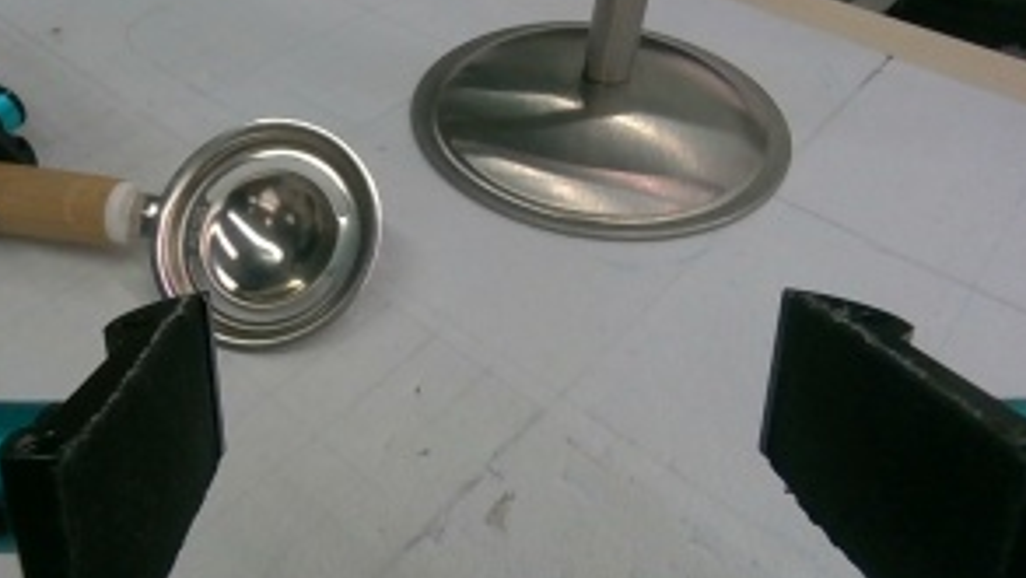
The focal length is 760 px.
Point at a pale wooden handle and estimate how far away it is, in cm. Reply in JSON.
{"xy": [54, 204], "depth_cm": 24.3}
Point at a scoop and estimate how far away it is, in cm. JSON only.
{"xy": [260, 225], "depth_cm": 24.0}
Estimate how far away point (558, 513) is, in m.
0.19
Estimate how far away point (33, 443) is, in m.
0.07
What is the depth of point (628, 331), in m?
0.23
